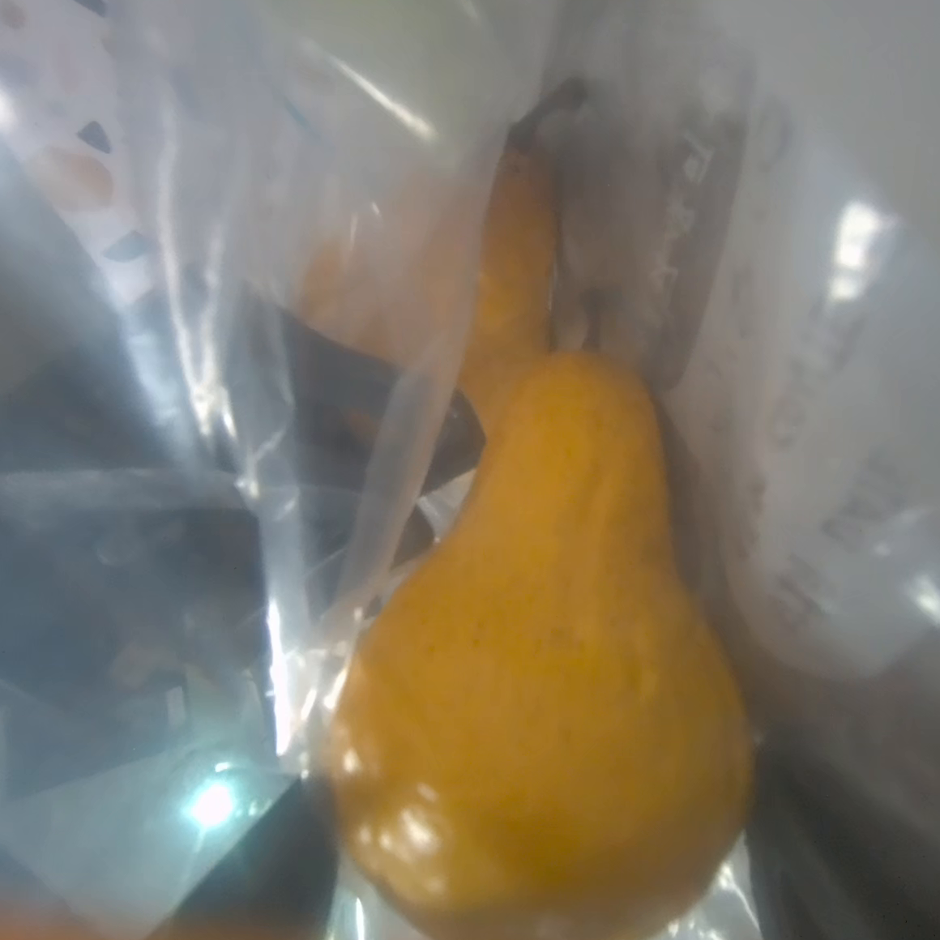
The up/down offset of the yellow pear @ <538, 762> from the tool axis, in the gripper's frame, is 2.9 centimetres up.
Seen from the camera, the yellow pear @ <538, 762> lies at a depth of 6.6 centimetres.
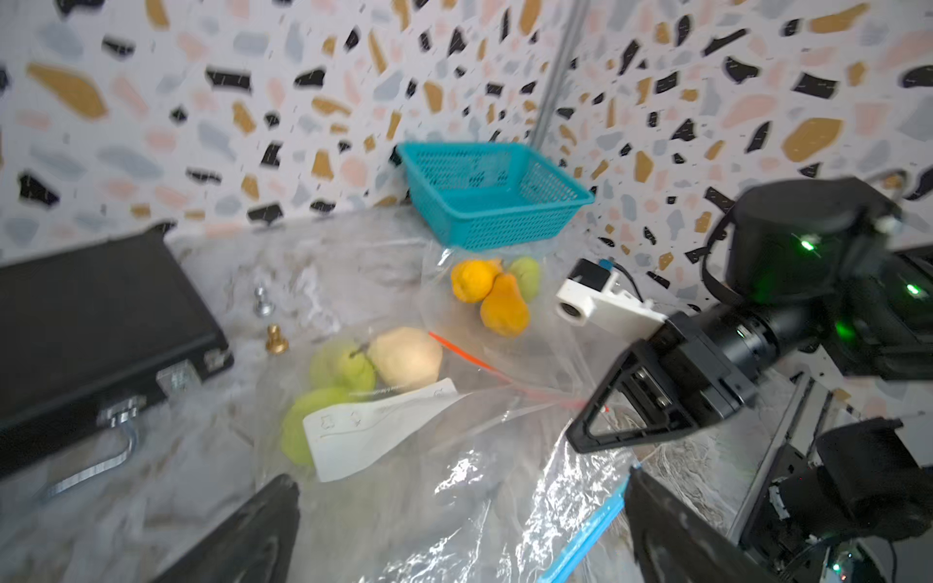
Seen from the camera, the black case @ <105, 317> lies at a depth of 31.7 centimetres.
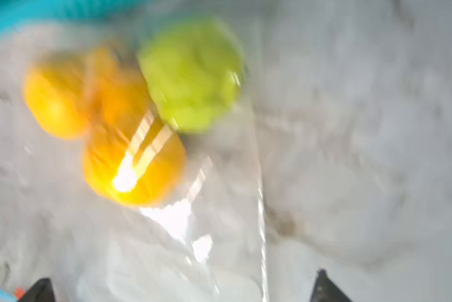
Seen from the camera, the orange fruit @ <135, 155> lies at a depth of 20.7 centimetres.
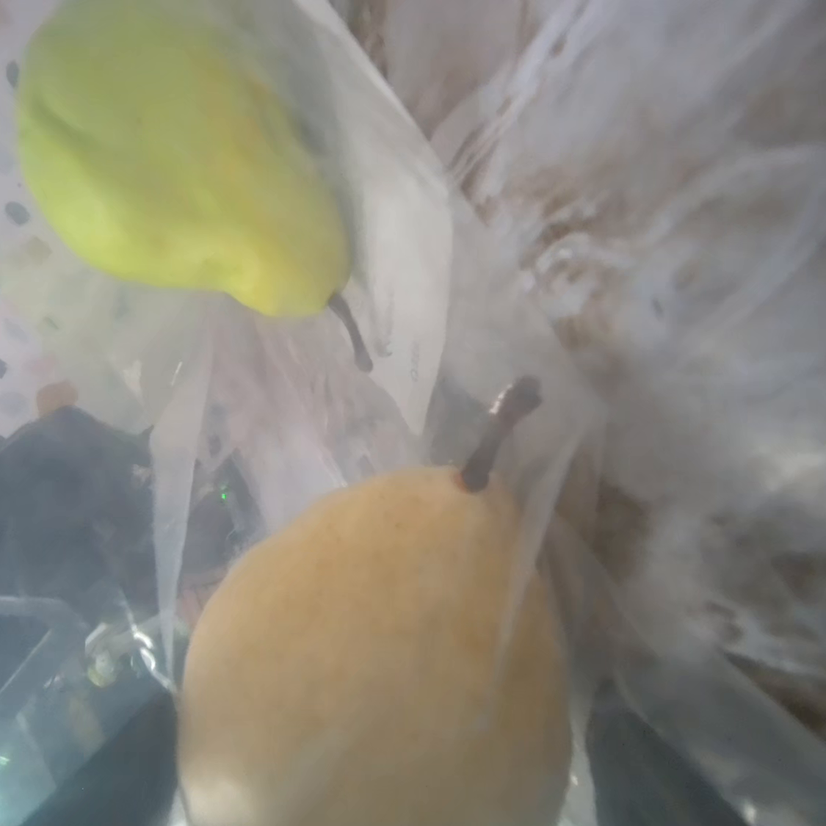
Seen from the camera, the pear @ <377, 729> lies at a depth of 7.2 centimetres.
